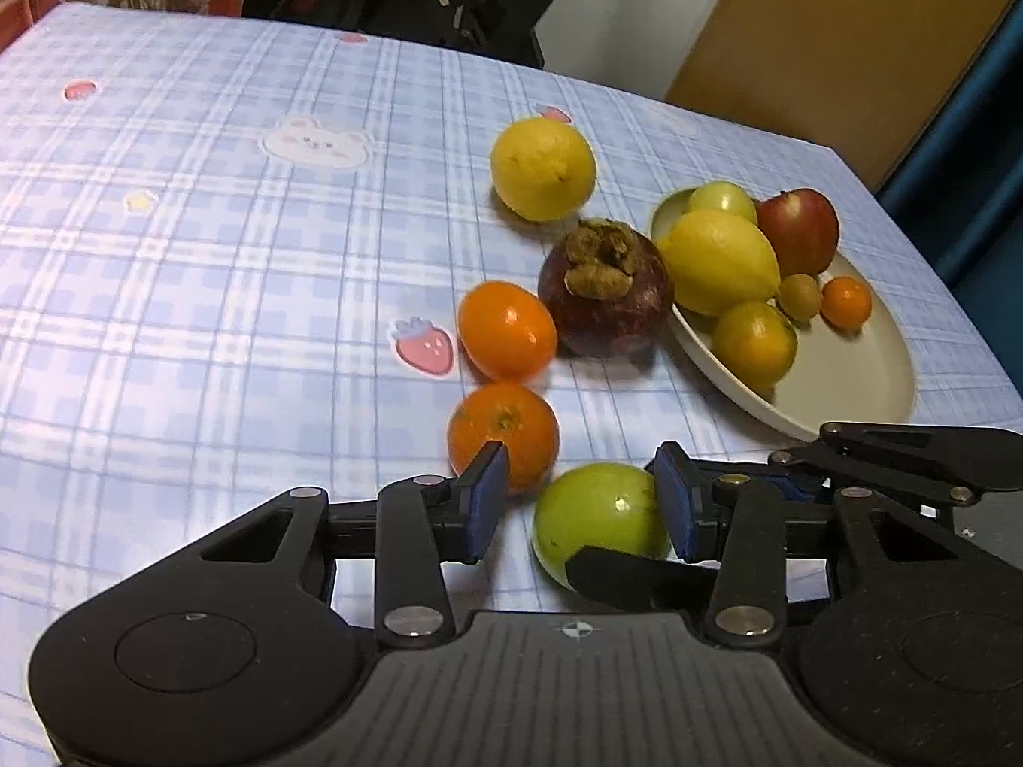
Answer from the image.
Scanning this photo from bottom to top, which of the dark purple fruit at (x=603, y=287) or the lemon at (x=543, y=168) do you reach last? the lemon
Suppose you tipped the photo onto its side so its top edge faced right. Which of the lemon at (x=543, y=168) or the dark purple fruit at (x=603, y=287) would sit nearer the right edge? the lemon
